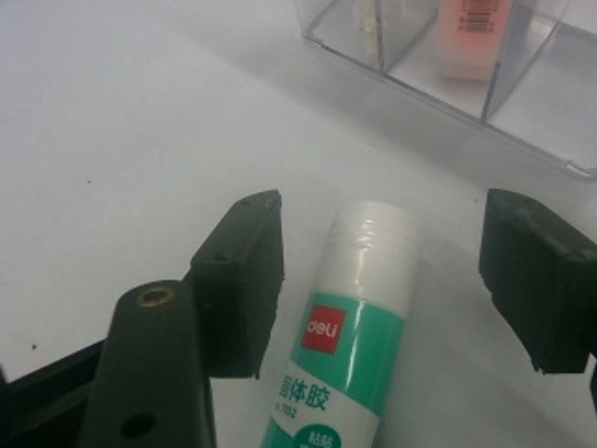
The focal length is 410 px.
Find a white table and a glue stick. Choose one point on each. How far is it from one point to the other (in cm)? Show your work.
White table: pixel (99, 140), depth ≈ 15.4 cm
Glue stick: pixel (351, 327), depth ≈ 9.2 cm
Difference across the image ≈ 11.1 cm
Depth difference = 15.4 - 9.2 = 6.2 cm
Straight-line distance = √(difference across the image² + depth difference²) = √(11.1² + 6.2²) = 12.7 cm
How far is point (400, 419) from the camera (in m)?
0.11
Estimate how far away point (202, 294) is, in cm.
7.0
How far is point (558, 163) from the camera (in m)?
0.13
